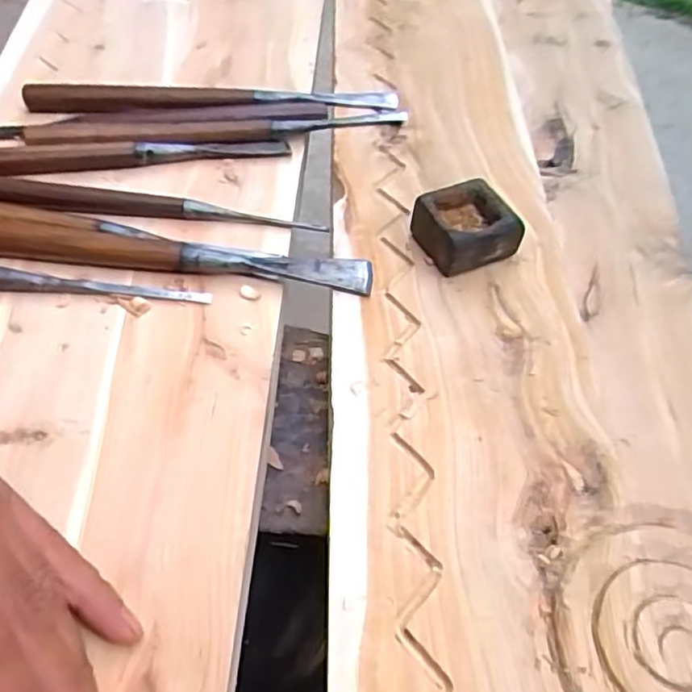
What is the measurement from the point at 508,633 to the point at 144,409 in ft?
0.63

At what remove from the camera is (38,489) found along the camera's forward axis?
0.887 ft

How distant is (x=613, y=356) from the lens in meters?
0.33

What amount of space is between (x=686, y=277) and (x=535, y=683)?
25.0cm

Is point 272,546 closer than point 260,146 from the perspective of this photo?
Yes

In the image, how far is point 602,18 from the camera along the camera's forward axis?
558mm

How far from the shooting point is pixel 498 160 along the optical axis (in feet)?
1.41

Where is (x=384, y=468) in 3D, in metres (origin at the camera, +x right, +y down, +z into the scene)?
(0.018, 0.057, 0.286)

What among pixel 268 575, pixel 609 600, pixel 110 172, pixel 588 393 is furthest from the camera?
pixel 110 172

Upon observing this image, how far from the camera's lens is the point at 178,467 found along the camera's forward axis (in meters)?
0.28

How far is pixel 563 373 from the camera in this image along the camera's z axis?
0.32 meters

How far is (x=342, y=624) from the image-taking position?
244 mm

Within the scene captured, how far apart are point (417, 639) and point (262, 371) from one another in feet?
0.48

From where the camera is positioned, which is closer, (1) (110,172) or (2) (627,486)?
(2) (627,486)

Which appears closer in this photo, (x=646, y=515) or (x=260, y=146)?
(x=646, y=515)

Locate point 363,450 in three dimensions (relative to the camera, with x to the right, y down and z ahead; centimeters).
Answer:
(0.8, 4.9, 29.1)

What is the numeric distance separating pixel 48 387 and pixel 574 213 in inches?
12.88

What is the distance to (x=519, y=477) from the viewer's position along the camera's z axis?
285 mm

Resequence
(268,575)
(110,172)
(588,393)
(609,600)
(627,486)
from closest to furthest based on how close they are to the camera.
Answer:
(609,600)
(627,486)
(588,393)
(268,575)
(110,172)

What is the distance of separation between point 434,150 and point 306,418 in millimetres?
209

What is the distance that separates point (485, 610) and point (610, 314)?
7.25 inches

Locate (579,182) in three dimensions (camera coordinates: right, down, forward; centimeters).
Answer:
(15.7, -11.0, 41.7)

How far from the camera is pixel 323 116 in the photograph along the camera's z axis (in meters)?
0.44
